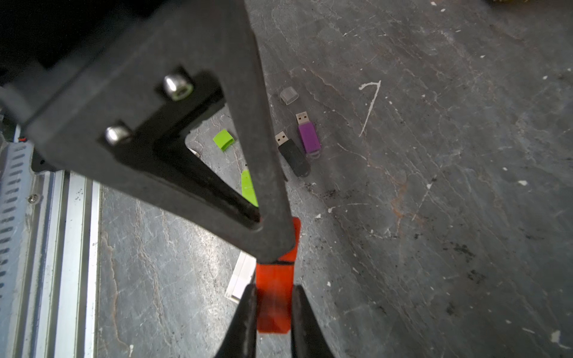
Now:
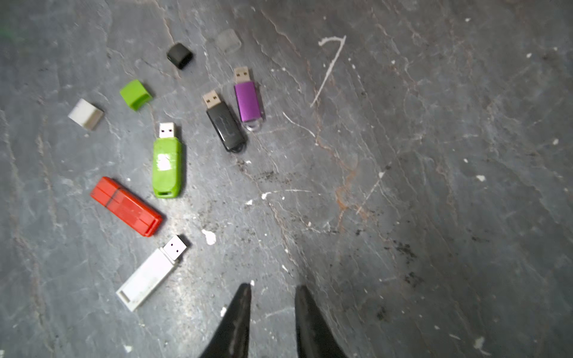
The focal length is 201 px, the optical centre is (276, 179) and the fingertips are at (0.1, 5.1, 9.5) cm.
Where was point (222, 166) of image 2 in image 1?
[293, 188]
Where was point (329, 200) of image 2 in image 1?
[386, 210]
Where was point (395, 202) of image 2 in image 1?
[446, 208]
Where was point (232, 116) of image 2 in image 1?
[298, 149]
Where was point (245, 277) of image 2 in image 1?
[322, 279]
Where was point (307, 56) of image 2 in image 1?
[351, 99]
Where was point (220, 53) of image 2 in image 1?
[282, 104]
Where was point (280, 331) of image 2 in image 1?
[359, 326]
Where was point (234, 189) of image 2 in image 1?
[304, 206]
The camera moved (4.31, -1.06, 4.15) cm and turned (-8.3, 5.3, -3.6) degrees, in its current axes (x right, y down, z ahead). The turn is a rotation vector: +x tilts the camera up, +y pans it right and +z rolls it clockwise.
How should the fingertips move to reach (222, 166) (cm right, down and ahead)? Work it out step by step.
Same point in image 1: (293, 188)
Lens distortion: small
Without the rotation = (293, 188) rotated by (8.3, -5.3, 3.6) degrees = (275, 159)
Parallax in x = 275 - 222 = 53 px
Pixels from centre = 275 - 276 = -1 px
Depth = (focal length * move right - pixels from centre * move ahead) / parallax = (201 * 4.31 - (-1) * 4.15) / 53 = (866.31 - (-4.15)) / 53 = 870.46 / 53 = 16.4 cm
Right of the camera = (x - centre x) * depth / focal length = (222 - 276) * 16.4 / 201 = -4.4 cm
Down from the camera = (y - centre y) * depth / focal length = (166 - 179) * 16.4 / 201 = -1.1 cm
From the fingertips = (right, down, depth) - fingertips = (-4.4, -1.1, 16.4) - (0.1, 5.1, 9.5) = (-4.5, -6.2, 6.9) cm
Would closing now pinch that exact spot? no
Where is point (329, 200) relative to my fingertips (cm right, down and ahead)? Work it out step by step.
Same point in image 1: (386, 210)
Lens distortion: small
Without the rotation = (386, 210) rotated by (8.3, -5.3, 3.6) degrees = (361, 186)
Parallax in x = 361 - 329 = 32 px
Pixels from centre = 361 - 276 = 85 px
Depth = (focal length * move right - pixels from centre * move ahead) / parallax = (201 * 4.31 - 85 * 4.15) / 32 = (866.31 - 352.75) / 32 = 513.56 / 32 = 16.0 cm
Right of the camera ≈ 4.2 cm
Down from the camera ≈ 1.5 cm
From the fingertips = (right, down, depth) - fingertips = (4.2, 1.5, 16.0) - (0.1, 5.1, 9.5) = (4.1, -3.6, 6.5) cm
Would closing now pinch that exact spot? no
